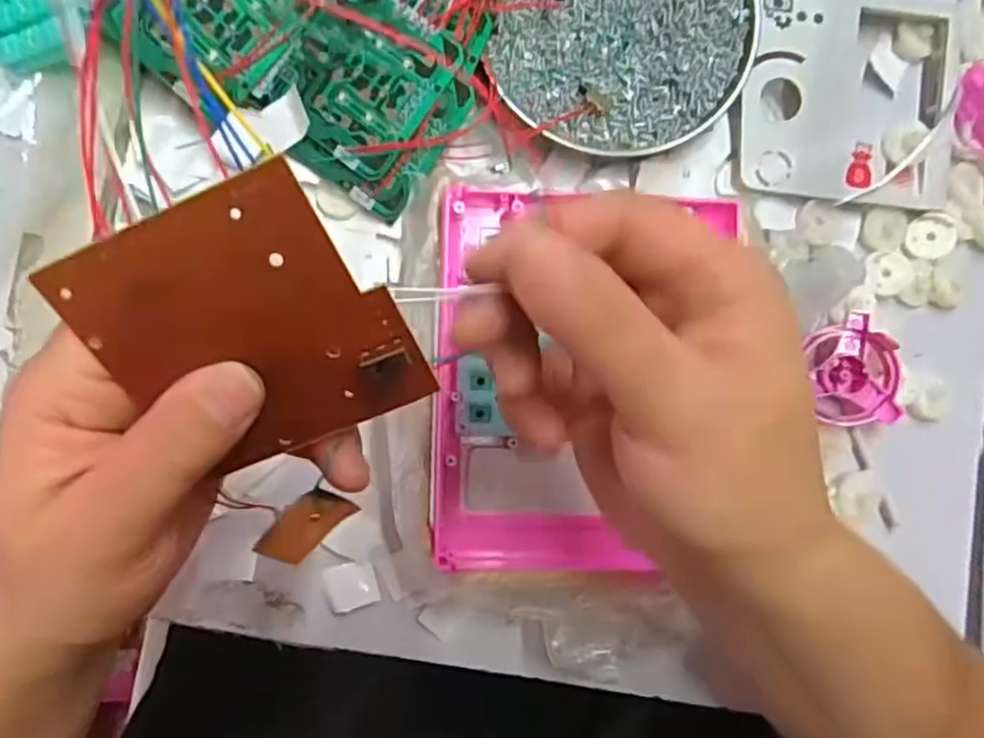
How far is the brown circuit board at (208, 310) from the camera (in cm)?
17.3
